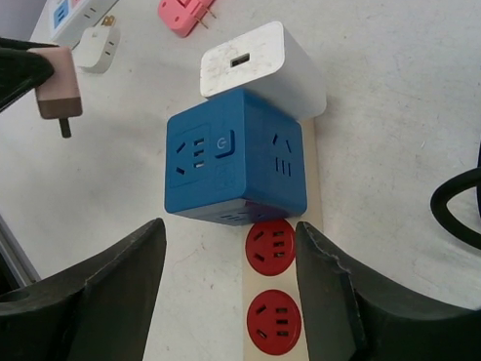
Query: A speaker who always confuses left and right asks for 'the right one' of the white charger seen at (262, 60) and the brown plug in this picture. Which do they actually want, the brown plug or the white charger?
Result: The brown plug.
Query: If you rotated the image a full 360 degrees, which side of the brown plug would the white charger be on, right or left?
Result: Right.
